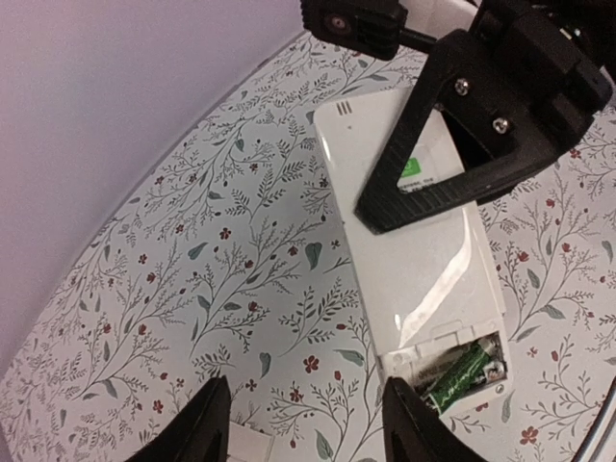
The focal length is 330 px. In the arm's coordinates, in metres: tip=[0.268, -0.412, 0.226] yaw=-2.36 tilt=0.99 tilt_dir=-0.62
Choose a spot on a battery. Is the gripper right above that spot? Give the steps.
Battery: pixel (454, 384)
Spot straight below the gripper: (365, 399)
Gap right in the picture: about 0.049 m
Gap up in the picture: about 0.000 m
Picture right, in the arm's axes = (cos(yaw), sin(yaw)) = (cos(-2.36), sin(-2.36)) = (-0.710, -0.704)
Picture up, in the arm's axes = (-sin(yaw), cos(yaw)) = (0.704, -0.710)
Move = gap right * picture right + gap up * picture up = 0.049 * (-0.710, -0.704) + 0.000 * (0.704, -0.710) = (-0.035, -0.034) m
Target = tip + move = (0.268, -0.412) + (-0.035, -0.034) = (0.233, -0.446) m
Distance to move = sqrt((-0.035)^2 + (-0.034)^2) = 0.049 m
Lined up (within 0.02 m)? 0.049 >= 0.02, so no
